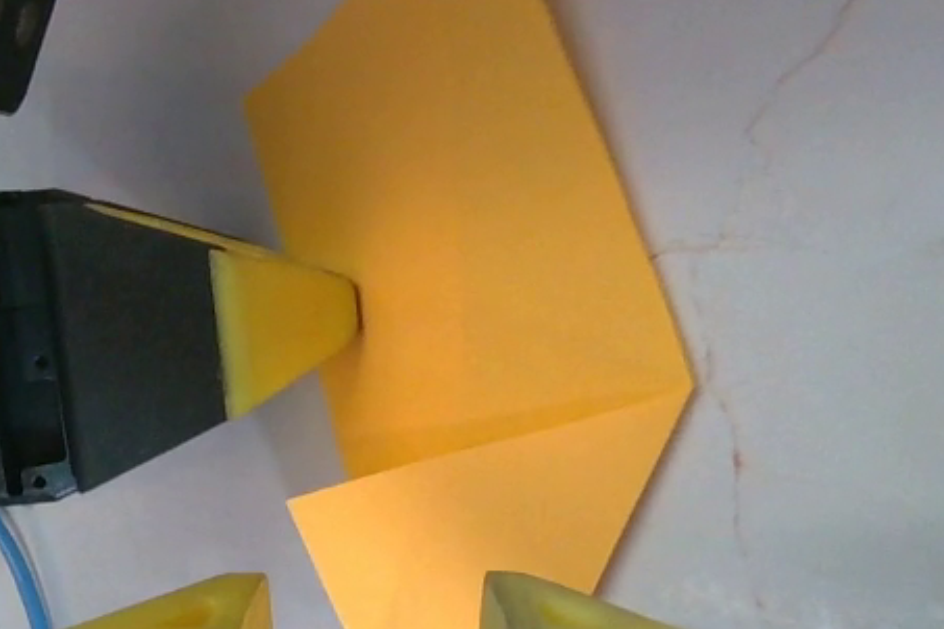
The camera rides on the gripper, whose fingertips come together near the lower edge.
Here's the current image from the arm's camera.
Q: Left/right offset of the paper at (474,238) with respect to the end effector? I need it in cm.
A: Right 2 cm
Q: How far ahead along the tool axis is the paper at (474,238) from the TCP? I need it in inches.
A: 3 in
